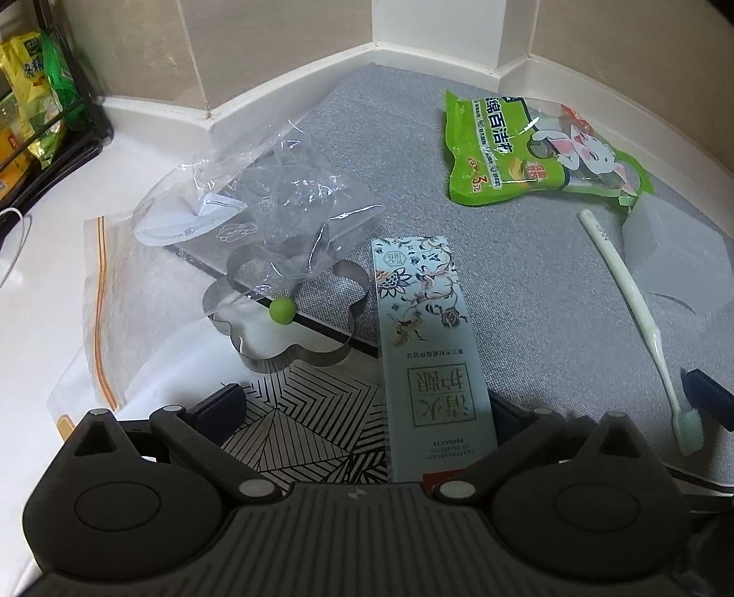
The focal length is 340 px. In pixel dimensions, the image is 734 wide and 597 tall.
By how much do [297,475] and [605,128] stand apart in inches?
19.70

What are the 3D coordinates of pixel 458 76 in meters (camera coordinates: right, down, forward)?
(0.101, -0.231, 0.275)

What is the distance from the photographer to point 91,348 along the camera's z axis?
167 mm

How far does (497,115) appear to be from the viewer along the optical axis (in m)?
0.210

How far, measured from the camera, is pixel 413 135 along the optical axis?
0.239 metres

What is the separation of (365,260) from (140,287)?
0.477ft

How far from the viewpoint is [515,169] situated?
0.197m

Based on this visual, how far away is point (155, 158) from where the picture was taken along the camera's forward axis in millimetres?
288

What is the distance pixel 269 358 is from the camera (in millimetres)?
159

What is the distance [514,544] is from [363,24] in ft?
1.312

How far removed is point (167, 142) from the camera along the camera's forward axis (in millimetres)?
268

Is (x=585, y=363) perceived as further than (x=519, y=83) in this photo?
No

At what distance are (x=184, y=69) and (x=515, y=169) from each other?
25.4 centimetres

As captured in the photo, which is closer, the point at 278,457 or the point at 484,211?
the point at 278,457

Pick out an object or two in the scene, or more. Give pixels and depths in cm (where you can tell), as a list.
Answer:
- metal flower-shaped cutter [285,317]: 16.8 cm
- pale blue flowered carton [427,340]
- green snack bag [528,147]: 19.7 cm
- zip bag [119,303]: 18.2 cm

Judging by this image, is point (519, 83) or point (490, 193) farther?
point (519, 83)

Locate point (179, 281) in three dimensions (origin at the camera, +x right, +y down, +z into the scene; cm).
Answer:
(-11.0, -1.4, 18.6)

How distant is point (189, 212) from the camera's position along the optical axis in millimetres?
191
